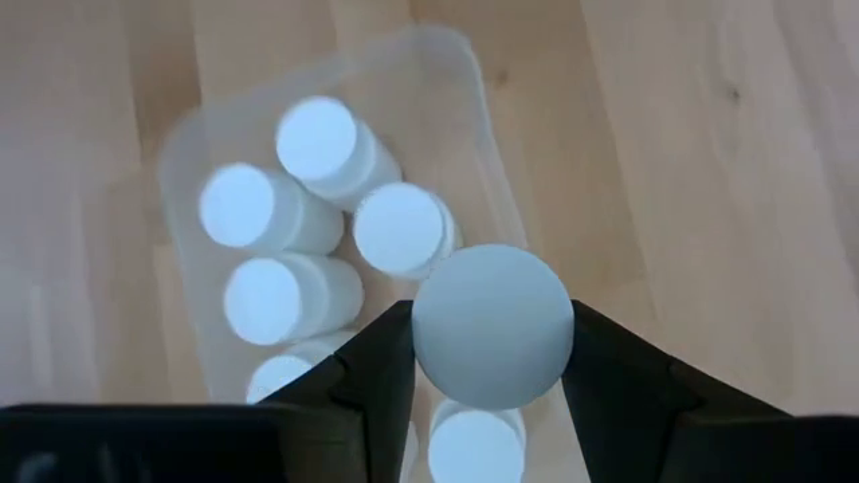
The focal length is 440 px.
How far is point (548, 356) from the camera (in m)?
0.092
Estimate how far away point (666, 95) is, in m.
0.233
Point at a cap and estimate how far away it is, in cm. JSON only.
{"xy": [263, 307], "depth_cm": 17.7}
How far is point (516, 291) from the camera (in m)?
0.093
